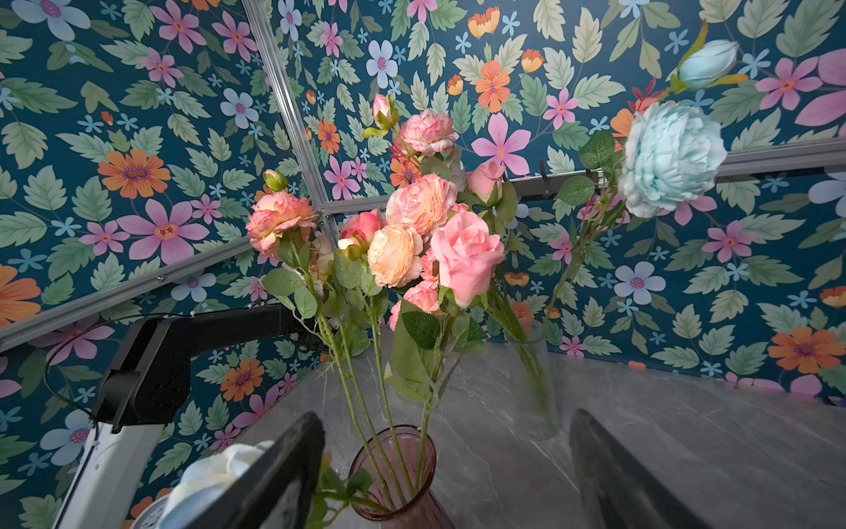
### How much more forward travel do the fingers need to be level with the pink rose at column 468, row 250?
12.0 cm

### fingertips to the pale blue-white peony at column 674, row 144, forward component along the approach axis only?
15.5 cm

### For the next grasp on the pink rose at column 468, row 250, shift left or shift right?
Right

### Say how far the tool tip is from the vase at column 421, row 502.
26.7 cm

